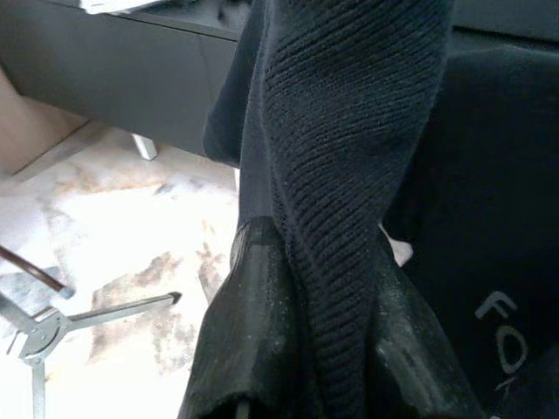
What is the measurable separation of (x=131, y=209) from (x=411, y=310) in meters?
1.07

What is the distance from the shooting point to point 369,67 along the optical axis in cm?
6.0

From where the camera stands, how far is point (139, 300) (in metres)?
0.79

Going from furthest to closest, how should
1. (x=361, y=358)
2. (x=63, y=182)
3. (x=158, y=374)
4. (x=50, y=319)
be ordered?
(x=63, y=182)
(x=158, y=374)
(x=50, y=319)
(x=361, y=358)

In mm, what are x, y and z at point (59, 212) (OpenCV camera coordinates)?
(-647, 14, 1018)

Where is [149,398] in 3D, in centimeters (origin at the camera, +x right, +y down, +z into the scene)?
(-26.7, 38.2, 70.2)

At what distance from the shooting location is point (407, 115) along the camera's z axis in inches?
2.40

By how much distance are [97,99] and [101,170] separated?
0.990ft

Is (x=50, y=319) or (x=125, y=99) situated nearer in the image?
(x=50, y=319)

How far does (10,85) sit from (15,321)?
845 millimetres

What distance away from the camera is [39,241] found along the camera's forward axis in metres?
0.95

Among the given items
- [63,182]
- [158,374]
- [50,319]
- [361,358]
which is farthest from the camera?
[63,182]

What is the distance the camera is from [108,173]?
112.3cm

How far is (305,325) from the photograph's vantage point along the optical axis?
0.06 meters

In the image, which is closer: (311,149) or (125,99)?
(311,149)

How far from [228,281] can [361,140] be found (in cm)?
3.5

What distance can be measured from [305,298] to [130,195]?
1102 millimetres

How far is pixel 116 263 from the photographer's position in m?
0.91

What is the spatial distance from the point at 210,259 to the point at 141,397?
33.5 centimetres

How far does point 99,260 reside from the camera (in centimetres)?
91.3

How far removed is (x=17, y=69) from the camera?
96.5 cm

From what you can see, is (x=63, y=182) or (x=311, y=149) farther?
(x=63, y=182)

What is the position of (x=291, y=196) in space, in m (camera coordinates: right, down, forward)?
(0.001, -0.002, 0.063)
